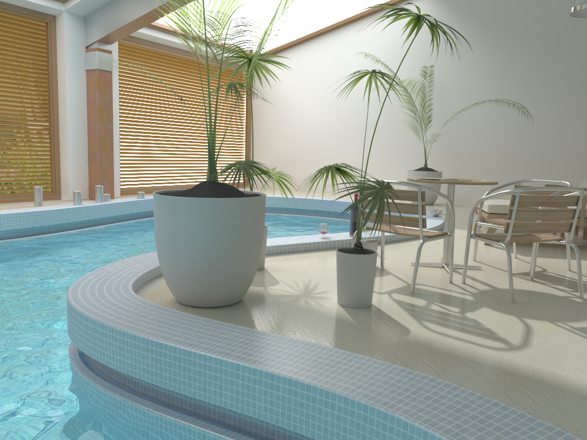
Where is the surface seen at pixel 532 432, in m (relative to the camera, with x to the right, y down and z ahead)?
(0.72, 0.64, 1.53)

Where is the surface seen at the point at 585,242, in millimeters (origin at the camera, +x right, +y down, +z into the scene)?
(3302, 250, 5747)

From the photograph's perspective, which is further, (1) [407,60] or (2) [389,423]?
(1) [407,60]

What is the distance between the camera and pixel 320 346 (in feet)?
7.09

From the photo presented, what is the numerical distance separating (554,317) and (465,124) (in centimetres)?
790

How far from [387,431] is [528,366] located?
0.92 m

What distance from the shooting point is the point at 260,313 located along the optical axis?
2.85 meters

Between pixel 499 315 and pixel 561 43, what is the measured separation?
8.14 m

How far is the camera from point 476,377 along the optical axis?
82.3 inches

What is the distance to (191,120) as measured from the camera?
11.5m

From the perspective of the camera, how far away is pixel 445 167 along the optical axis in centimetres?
1046

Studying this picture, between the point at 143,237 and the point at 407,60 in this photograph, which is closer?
the point at 143,237

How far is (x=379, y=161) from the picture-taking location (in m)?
11.2

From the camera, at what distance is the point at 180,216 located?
2.72 meters

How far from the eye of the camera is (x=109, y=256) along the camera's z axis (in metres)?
5.46

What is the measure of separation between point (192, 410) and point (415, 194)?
76.9 inches

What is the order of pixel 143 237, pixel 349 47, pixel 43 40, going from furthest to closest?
pixel 349 47 > pixel 43 40 > pixel 143 237

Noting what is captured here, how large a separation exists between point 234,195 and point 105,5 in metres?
6.81

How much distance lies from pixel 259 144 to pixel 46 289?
9167 mm

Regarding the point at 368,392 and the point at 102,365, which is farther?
the point at 102,365

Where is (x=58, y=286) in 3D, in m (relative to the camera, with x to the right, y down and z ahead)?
(-1.95, 0.55, 4.23)

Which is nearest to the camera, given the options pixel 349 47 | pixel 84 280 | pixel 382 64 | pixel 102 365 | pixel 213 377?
pixel 213 377

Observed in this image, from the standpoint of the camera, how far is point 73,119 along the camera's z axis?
846cm
